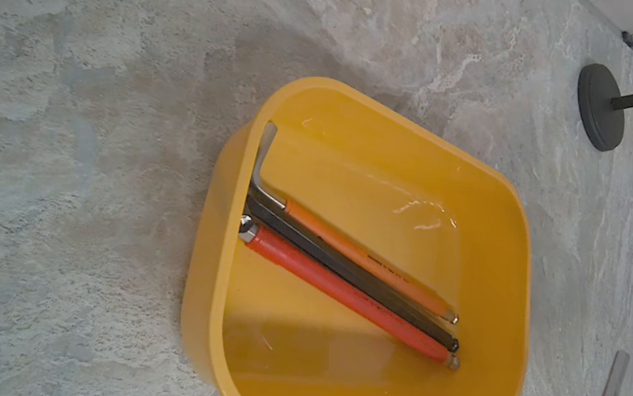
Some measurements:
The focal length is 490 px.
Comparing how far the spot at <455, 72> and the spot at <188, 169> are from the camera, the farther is the spot at <455, 72>.
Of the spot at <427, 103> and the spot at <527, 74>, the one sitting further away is the spot at <527, 74>.
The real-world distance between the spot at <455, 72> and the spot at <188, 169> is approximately 25.9 cm.
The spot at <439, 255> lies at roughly 37.9 cm from the camera.
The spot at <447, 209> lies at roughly 38.4 cm from the camera.
